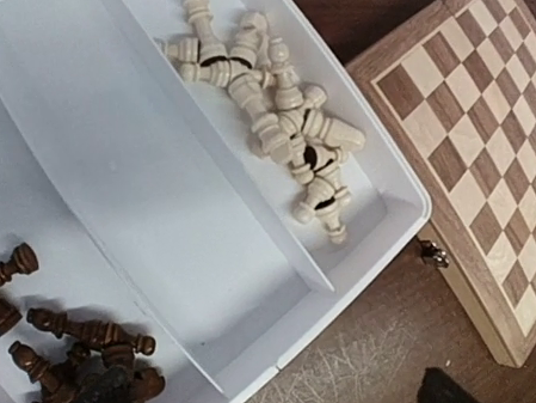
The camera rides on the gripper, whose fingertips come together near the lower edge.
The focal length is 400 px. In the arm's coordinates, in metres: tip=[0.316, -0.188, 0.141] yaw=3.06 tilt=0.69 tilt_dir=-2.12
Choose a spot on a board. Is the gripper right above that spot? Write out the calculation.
Board: at (469, 87)
Where the gripper would land: (194, 318)
Gap right in the image ≈ 0.201 m
Gap up in the image ≈ 0.163 m
Image right, in the arm's axes = (cos(yaw), sin(yaw)) = (cos(3.06), sin(3.06)) = (-0.997, 0.082)
Image up, in the arm's axes = (-sin(yaw), cos(yaw)) = (-0.082, -0.997)
Move = gap right * image right + gap up * image up = 0.201 * (-0.997, 0.082) + 0.163 * (-0.082, -0.997) = (-0.214, -0.146) m
Goal = tip + move = (0.316, -0.188) + (-0.214, -0.146) = (0.102, -0.334) m
Distance to move = sqrt((-0.214)^2 + (-0.146)^2) = 0.259 m
Lined up (within 0.02 m)? 0.259 >= 0.02, so no
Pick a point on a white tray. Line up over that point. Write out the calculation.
White tray: at (63, 139)
Where the gripper would land: (194, 318)
Gap right in the image ≈ -0.077 m
Gap up in the image ≈ 0.094 m
Image right, in the arm's axes = (cos(yaw), sin(yaw)) = (cos(3.06), sin(3.06)) = (-0.997, 0.082)
Image up, in the arm's axes = (-sin(yaw), cos(yaw)) = (-0.082, -0.997)
Move = gap right * image right + gap up * image up = -0.077 * (-0.997, 0.082) + 0.094 * (-0.082, -0.997) = (0.069, -0.100) m
Goal = tip + move = (0.316, -0.188) + (0.069, -0.100) = (0.385, -0.288) m
Distance to move = sqrt(0.069^2 + (-0.100)^2) = 0.121 m
Lined up to begin with (within 0.02 m)? 0.121 >= 0.02, so no
